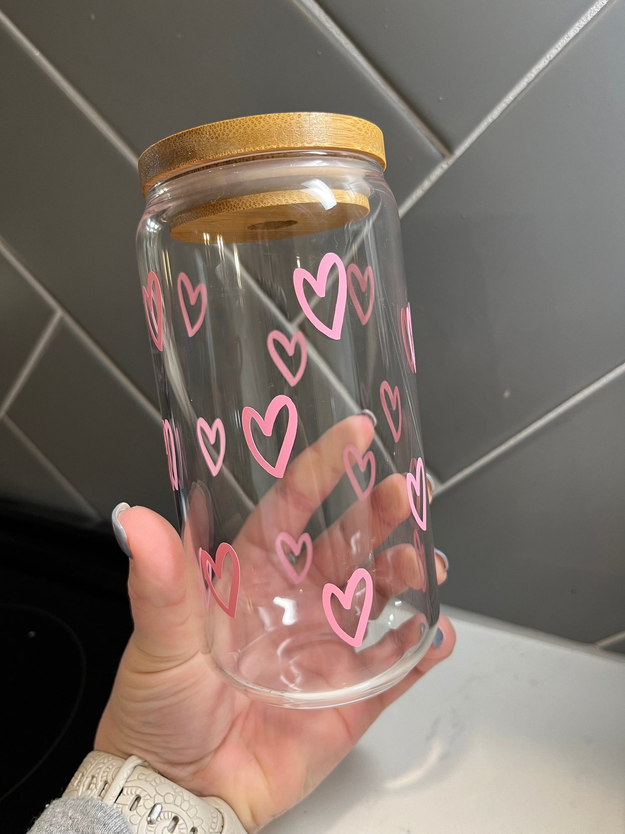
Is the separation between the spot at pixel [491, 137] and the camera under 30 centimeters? yes
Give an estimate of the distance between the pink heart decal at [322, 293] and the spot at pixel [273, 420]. The pink heart decal at [322, 293] and the spot at pixel [273, 420] are 3.6 centimeters apart.
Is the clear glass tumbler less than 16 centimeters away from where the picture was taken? no
